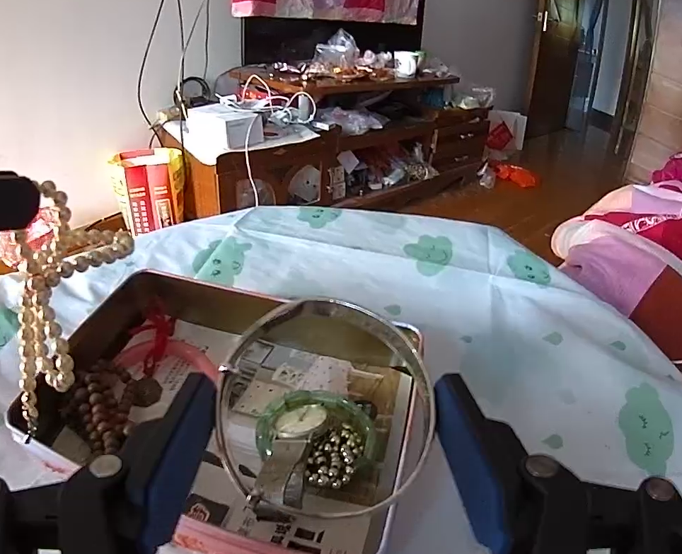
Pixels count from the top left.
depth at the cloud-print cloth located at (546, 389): 0.26 metres
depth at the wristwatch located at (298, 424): 0.21 metres
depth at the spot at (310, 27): 1.42 metres
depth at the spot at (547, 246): 1.67 metres
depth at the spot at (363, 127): 1.43 metres
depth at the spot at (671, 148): 2.12 metres
